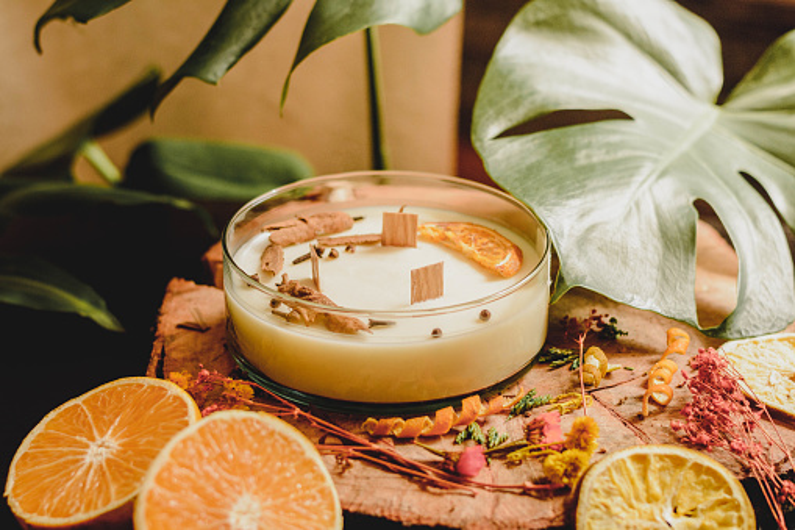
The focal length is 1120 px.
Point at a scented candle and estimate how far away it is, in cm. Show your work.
Location: (380, 291)
Edges: (227, 291), (549, 294)
Size in pixels = sqrt((549 - 227)^2 + (294 - 291)^2) = 322 px
True size ≈ 13.0 cm
Depth = focal length * true size / size in pixels = 1120 * 13.0 / 322 = 45.2 cm
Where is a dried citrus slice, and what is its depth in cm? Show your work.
Location: (477, 244)
Edges: (422, 224), (520, 263)
Size in pixels = sqrt((520 - 422)^2 + (263 - 224)^2) = 105 px
True size ≈ 4.6 cm
Depth = focal length * true size / size in pixels = 1120 * 4.6 / 105 = 49.1 cm
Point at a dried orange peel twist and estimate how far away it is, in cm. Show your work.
Location: (441, 418)
Edges: (364, 430), (524, 394)
Size in pixels = sqrt((524 - 364)^2 + (430 - 394)^2) = 164 px
True size ≈ 6.4 cm
Depth = focal length * true size / size in pixels = 1120 * 6.4 / 164 = 43.7 cm
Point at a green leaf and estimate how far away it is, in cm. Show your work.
Location: (211, 169)
Edges: (127, 168), (311, 171)
Size in pixels = sqrt((311 - 127)^2 + (171 - 168)^2) = 184 px
True size ≈ 12.0 cm
Depth = focal length * true size / size in pixels = 1120 * 12.0 / 184 = 73.0 cm
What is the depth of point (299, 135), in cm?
86.9
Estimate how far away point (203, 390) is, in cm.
45.8
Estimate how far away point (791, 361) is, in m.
0.474
